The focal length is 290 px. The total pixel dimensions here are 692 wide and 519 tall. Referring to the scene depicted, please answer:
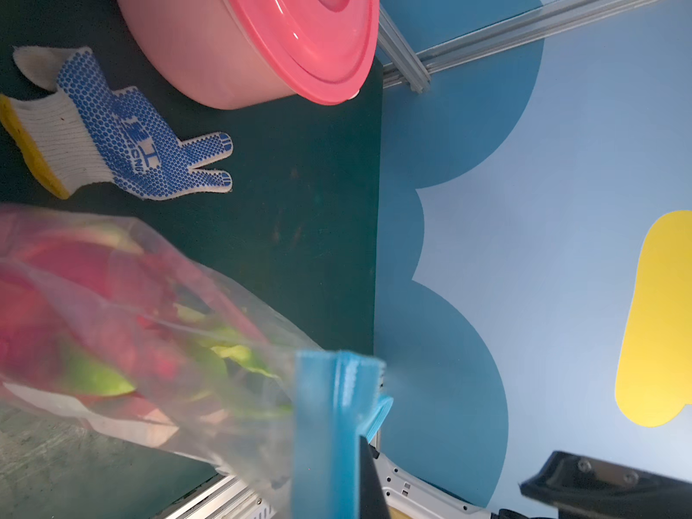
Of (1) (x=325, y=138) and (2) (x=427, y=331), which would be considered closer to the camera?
(1) (x=325, y=138)

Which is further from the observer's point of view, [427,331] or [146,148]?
[427,331]

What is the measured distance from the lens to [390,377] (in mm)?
769

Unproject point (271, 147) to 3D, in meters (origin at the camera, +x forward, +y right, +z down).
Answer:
(0.451, -0.114, -0.158)

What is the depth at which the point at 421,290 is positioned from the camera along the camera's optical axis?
0.712m

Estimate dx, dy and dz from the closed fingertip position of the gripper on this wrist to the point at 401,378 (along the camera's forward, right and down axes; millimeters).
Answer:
(661, 145, 240)

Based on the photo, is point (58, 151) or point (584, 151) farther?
point (584, 151)

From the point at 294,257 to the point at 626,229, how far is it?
0.594 meters

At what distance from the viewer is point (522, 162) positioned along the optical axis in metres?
0.594

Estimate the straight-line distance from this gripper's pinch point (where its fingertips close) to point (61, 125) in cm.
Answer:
32.0

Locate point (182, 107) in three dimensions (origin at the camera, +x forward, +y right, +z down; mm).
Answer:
(344, -188, -162)

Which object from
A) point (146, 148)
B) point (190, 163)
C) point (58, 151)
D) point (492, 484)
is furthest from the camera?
point (492, 484)

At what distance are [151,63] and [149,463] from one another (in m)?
0.412

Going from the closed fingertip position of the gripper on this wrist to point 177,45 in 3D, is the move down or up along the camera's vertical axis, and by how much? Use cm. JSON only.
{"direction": "up", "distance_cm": 22.7}

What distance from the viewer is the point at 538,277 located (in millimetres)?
591

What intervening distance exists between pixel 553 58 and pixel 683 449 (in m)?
0.703

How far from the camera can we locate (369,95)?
0.663 meters

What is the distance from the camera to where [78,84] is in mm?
247

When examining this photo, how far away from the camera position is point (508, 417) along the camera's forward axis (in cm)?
63.3

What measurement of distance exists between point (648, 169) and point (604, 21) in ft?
0.827

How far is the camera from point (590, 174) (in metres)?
0.541

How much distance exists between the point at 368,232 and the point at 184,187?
436mm

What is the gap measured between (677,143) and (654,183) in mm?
61

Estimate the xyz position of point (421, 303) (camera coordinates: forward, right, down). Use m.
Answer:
(0.715, 0.187, 0.105)

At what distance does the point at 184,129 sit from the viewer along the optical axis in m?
0.346

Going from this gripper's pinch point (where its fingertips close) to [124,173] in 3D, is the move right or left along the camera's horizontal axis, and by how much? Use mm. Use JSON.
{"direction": "left", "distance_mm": 212}

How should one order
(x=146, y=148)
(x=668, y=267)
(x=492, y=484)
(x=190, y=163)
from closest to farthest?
(x=146, y=148) → (x=190, y=163) → (x=668, y=267) → (x=492, y=484)
